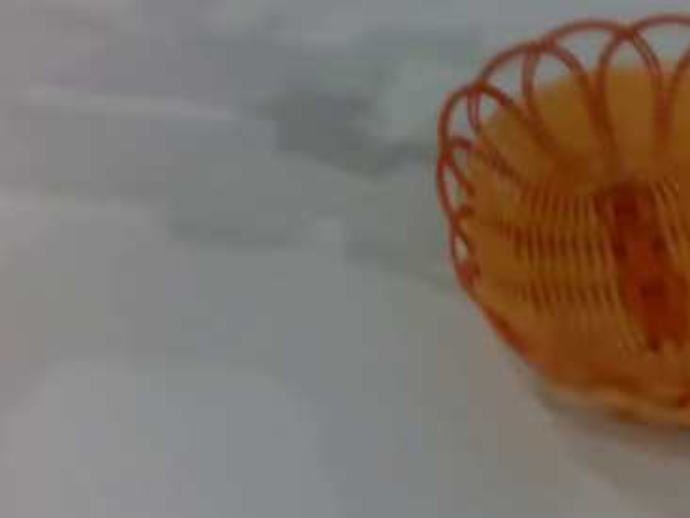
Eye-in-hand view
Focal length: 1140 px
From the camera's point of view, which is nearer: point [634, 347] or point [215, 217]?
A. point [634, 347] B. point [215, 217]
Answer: A
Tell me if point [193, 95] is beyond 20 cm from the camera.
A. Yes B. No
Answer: A
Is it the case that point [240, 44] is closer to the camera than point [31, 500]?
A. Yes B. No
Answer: B
